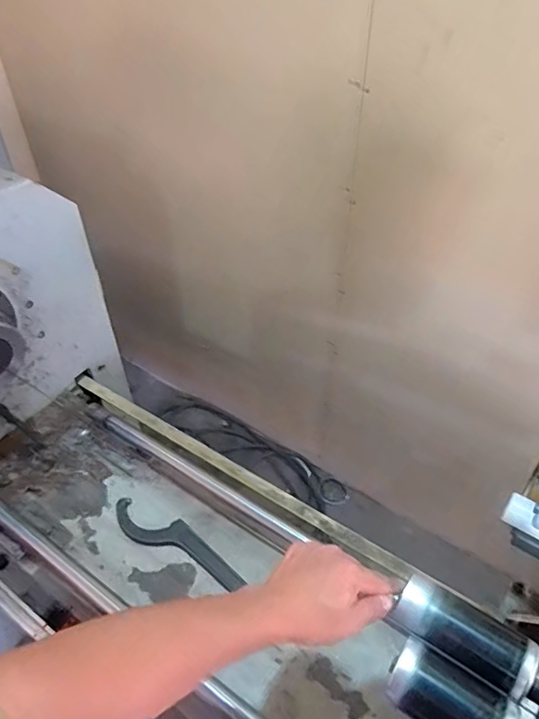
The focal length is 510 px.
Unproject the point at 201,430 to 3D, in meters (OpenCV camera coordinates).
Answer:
(-0.243, 0.253, 1.816)

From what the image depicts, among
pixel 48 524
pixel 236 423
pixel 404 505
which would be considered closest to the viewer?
pixel 48 524

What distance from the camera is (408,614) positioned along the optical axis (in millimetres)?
486

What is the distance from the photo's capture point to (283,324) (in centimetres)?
151.4

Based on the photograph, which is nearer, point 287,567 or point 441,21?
point 287,567

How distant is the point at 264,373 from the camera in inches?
64.22

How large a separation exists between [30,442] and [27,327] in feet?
0.698

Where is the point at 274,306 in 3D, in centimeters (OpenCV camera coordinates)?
(1.4, -16.0, 154.0)

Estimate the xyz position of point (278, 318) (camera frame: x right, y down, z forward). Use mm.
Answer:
(26, -125, 1530)

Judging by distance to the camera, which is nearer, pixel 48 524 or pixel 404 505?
pixel 48 524

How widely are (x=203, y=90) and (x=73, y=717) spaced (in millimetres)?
1432

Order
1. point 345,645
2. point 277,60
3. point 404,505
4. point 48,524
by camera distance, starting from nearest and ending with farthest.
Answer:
point 345,645, point 48,524, point 277,60, point 404,505

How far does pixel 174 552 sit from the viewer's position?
792 millimetres

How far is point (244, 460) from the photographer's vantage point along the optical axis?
5.652 ft

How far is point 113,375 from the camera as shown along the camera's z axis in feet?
3.788

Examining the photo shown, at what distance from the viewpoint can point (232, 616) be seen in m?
0.411

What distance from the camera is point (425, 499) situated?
60.62 inches

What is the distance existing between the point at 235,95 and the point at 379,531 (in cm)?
134.8

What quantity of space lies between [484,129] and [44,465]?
950 mm

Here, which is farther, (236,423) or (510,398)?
(236,423)

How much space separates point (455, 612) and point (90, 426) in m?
0.715

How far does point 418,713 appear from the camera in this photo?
43.6 centimetres

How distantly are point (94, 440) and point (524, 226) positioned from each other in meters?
0.909
